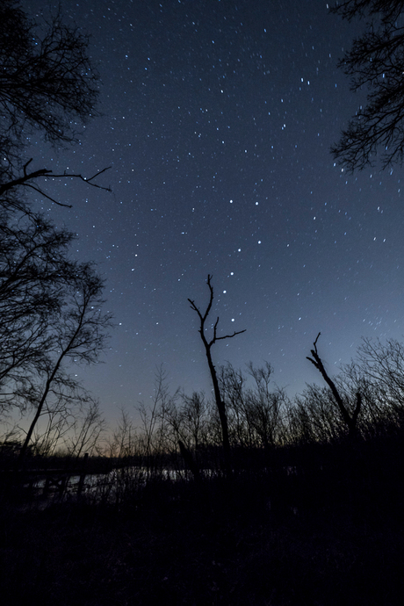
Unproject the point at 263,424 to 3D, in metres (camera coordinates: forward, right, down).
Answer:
(17.69, 4.60, 9.17)

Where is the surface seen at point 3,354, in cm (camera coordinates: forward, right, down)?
(510, -432, 112)

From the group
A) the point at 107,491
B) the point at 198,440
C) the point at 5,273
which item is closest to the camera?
the point at 5,273

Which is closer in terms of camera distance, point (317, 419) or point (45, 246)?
point (45, 246)

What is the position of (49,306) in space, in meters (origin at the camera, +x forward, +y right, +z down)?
(4.50, -2.92, 0.08)

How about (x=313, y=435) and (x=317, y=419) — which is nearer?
(x=313, y=435)

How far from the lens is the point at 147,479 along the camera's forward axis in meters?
8.82

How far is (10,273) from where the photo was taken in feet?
13.3

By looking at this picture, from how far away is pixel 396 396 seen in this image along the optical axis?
1396 centimetres

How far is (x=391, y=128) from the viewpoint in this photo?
188 inches

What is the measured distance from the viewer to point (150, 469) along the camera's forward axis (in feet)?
30.4

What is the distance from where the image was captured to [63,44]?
3336 mm

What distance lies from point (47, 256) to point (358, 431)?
13206 mm

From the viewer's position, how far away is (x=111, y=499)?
25.9 feet

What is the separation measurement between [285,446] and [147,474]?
605 cm

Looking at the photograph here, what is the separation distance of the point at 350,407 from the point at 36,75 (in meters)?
20.1

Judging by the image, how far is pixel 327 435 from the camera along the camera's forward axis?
36.9 feet

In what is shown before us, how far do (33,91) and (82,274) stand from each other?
284 centimetres

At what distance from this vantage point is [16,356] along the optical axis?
5473 millimetres

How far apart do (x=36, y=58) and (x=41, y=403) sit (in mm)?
13593

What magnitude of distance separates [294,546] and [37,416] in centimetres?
1243

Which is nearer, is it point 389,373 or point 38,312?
point 38,312

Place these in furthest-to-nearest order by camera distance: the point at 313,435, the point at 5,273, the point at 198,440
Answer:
the point at 198,440, the point at 313,435, the point at 5,273
